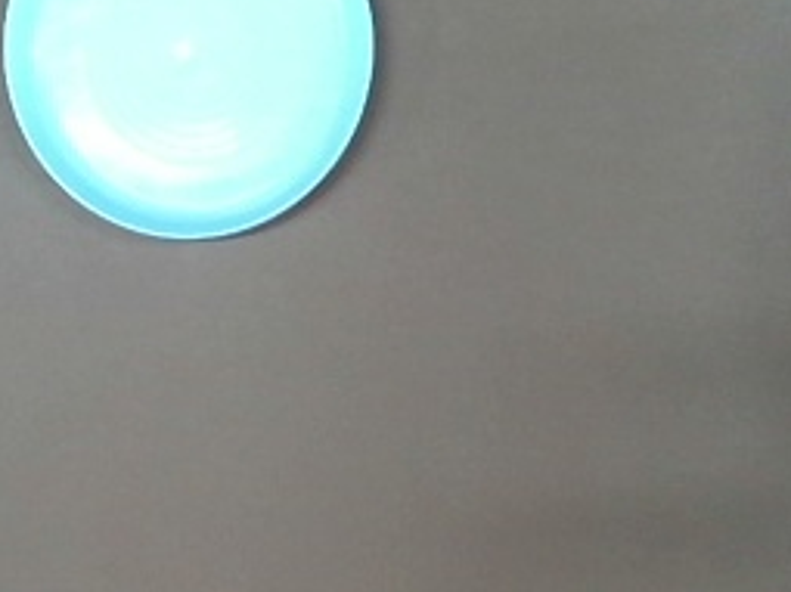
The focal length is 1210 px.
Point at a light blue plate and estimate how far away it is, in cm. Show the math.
Location: (187, 10)
Opposite edges: (4, 46), (370, 46)
Size in the image = 370 - 4 = 366 px
Physical size ≈ 18.3 cm
Distance from the camera = focal length * physical size / size in the image = 1210 * 18.3 / 366 = 60.5 cm
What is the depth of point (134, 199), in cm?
61.5
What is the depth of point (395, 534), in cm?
64.2
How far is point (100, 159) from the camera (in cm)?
61.4
